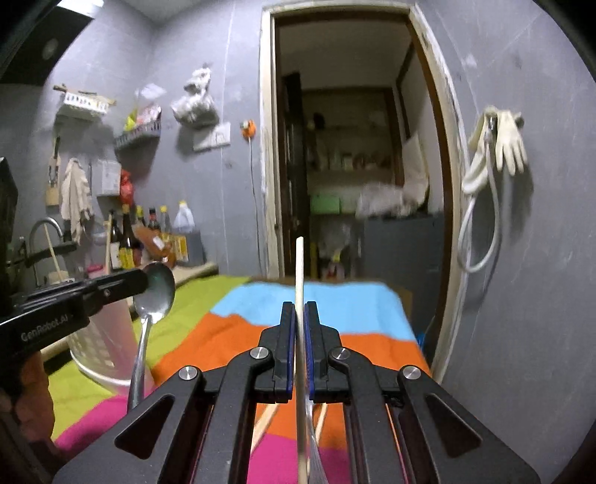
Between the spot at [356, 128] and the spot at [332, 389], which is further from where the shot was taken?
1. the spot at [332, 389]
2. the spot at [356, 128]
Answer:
2.
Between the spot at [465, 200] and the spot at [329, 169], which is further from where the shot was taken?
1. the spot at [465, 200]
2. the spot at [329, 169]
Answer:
2.
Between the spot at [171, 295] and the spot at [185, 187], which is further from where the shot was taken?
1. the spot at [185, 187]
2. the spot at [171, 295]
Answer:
1.
